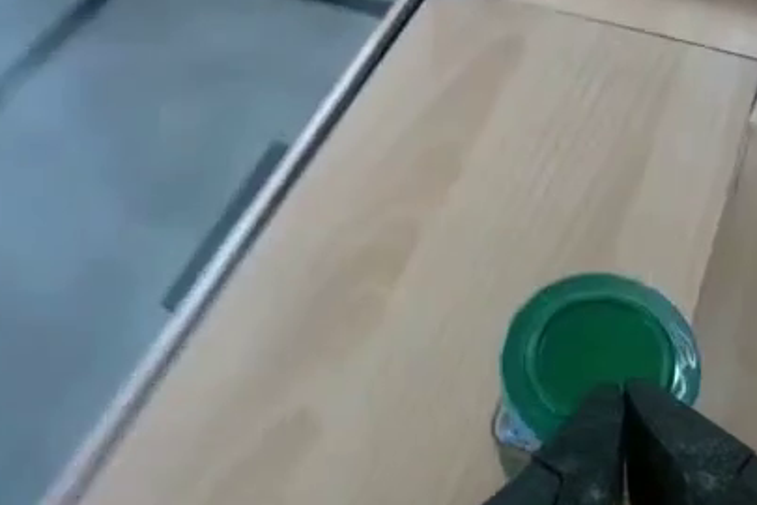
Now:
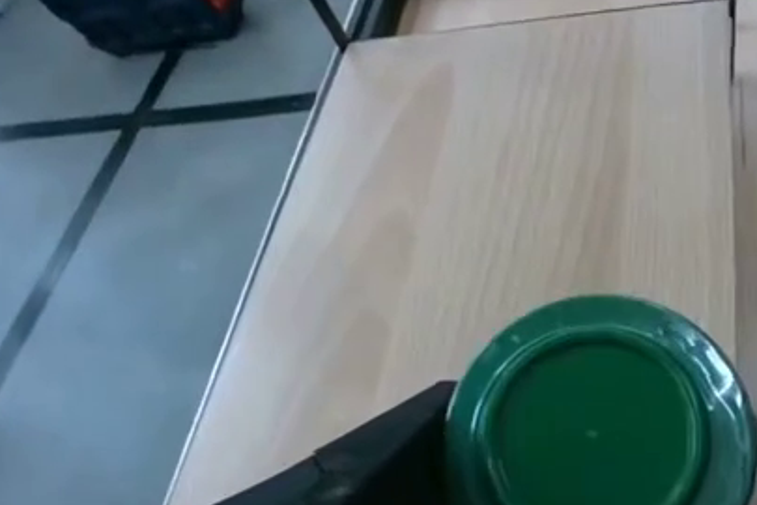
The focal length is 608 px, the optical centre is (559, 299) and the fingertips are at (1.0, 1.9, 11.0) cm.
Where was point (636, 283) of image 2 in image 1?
[628, 263]
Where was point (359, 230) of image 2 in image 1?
[411, 153]
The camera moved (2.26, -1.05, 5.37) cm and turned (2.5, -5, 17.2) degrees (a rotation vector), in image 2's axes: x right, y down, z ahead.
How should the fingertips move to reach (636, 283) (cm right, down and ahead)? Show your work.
Match in image 1: (628, 263)
Lens distortion: small
Corrected for the turn = (628, 263) rotated by (-2.5, 5, -17.2) degrees = (671, 262)
Shift in x = 671 − 636 = 35 px
Pixels from centre = 671 − 559 = 112 px
Depth = (focal length × move right − pixels from centre × move ahead) ÷ shift = (608 × 2.26 − 112 × 5.37) ÷ 35 = (1374.08 − 601.44) ÷ 35 = 772.64 ÷ 35 = 22.1 cm
Right of the camera = (x − centre x) × depth ÷ focal length = (636 − 559) × 22.1 ÷ 608 = 2.8 cm
Down from the camera = (y − centre y) × depth ÷ focal length = (283 − 299) × 22.1 ÷ 608 = -0.6 cm
Offset = (right, down, depth) − fingertips = (2.8, -0.6, 22.1) − (1.0, 1.9, 11.0) = (1.8, -2.5, 11.1) cm
Would the fingertips close on that exact spot? no
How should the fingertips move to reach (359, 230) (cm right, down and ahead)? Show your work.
Match in image 1: (411, 153)
Lens distortion: small
Corrected for the turn = (411, 153) rotated by (-2.5, 5, -17.2) degrees = (435, 224)
Shift in x = 435 − 359 = 76 px
Pixels from centre = 435 − 559 = -124 px
Depth = (focal length × move right − pixels from centre × move ahead) ÷ shift = (608 × 2.26 − (-124) × 5.37) ÷ 76 = (1374.08 − (-665.88)) ÷ 76 = 2039.96 ÷ 76 = 26.8 cm
Right of the camera = (x − centre x) × depth ÷ focal length = (359 − 559) × 26.8 ÷ 608 = -8.8 cm
Down from the camera = (y − centre y) × depth ÷ focal length = (230 − 299) × 26.8 ÷ 608 = -3.0 cm
Offset = (right, down, depth) − fingertips = (-8.8, -3.0, 26.8) − (1.0, 1.9, 11.0) = (-9.8, -4.9, 15.8) cm
Would the fingertips close on that exact spot? no
